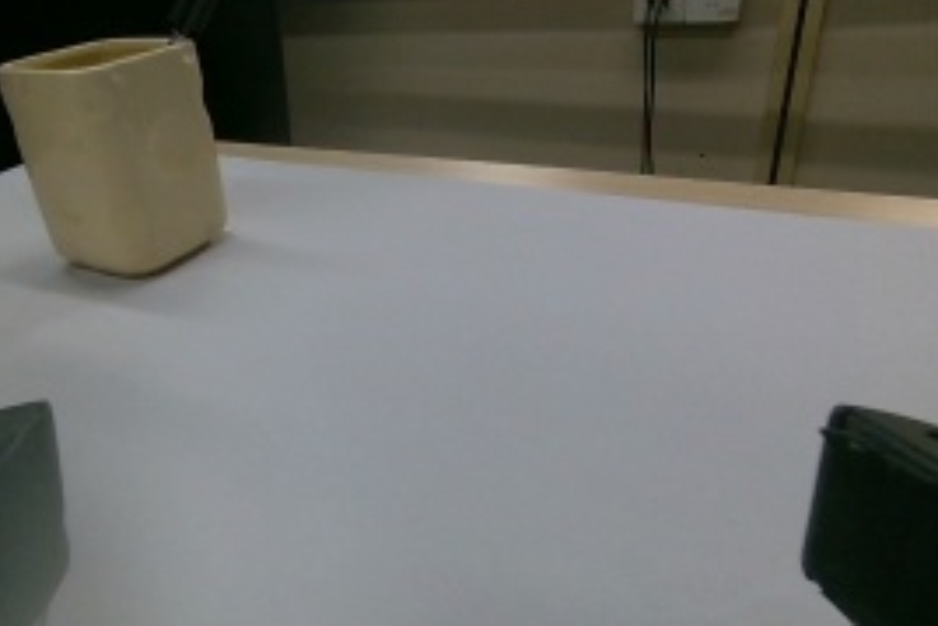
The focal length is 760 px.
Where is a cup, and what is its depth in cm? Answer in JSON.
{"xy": [113, 152], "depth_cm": 37.0}
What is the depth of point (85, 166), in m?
0.37
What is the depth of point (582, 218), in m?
0.41
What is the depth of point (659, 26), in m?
1.32
